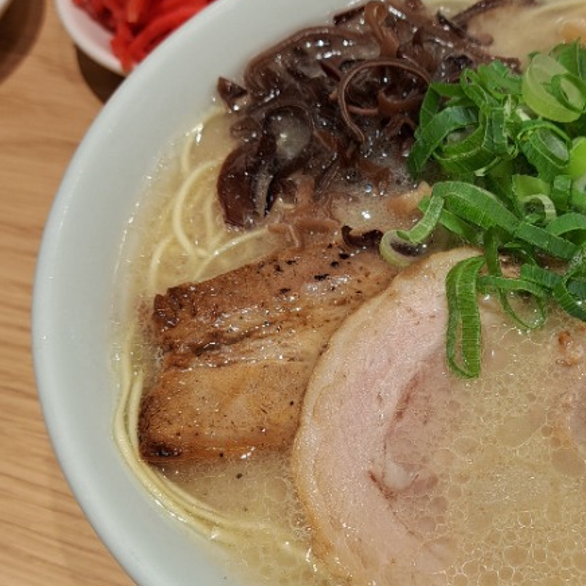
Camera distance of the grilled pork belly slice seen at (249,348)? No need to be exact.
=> 236mm
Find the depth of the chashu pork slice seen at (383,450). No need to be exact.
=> 231mm
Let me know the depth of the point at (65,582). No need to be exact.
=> 253mm
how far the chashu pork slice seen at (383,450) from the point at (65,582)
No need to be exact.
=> 76mm
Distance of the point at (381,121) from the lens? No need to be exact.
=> 263mm
